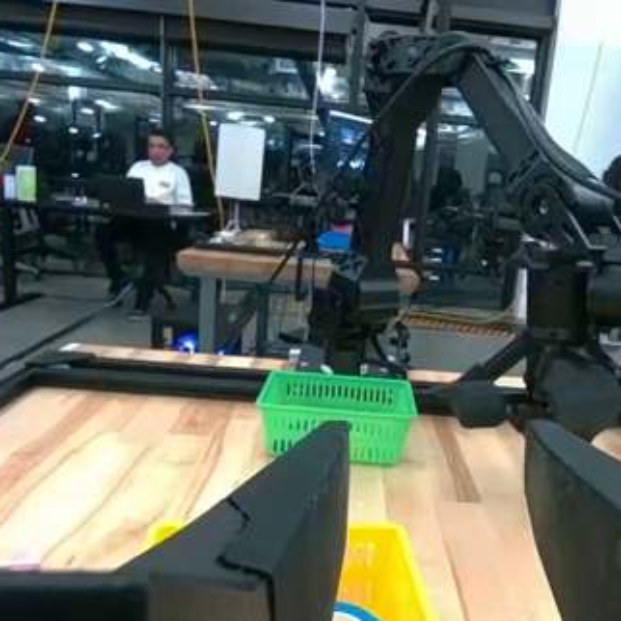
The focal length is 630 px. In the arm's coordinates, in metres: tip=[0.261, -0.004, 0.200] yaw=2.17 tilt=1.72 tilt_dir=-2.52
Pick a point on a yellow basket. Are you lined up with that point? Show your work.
Yellow basket: pixel (382, 583)
Spot straight below the gripper: below the image
Gap right in the image ≈ 0.003 m
Gap up in the image ≈ 0.245 m
Image right, in the arm's axes = (cos(yaw), sin(yaw)) = (cos(2.17), sin(2.17)) = (-0.564, 0.826)
Image up, in the arm's axes = (-sin(yaw), cos(yaw)) = (-0.826, -0.564)
Move = gap right * image right + gap up * image up = 0.003 * (-0.564, 0.826) + 0.245 * (-0.826, -0.564) = (-0.204, -0.136) m
Goal = tip + move = (0.261, -0.004) + (-0.204, -0.136) = (0.057, -0.140) m
Distance to move = sqrt((-0.204)^2 + (-0.136)^2) = 0.245 m
Lined up (within 0.02 m)? 0.245 >= 0.02, so no
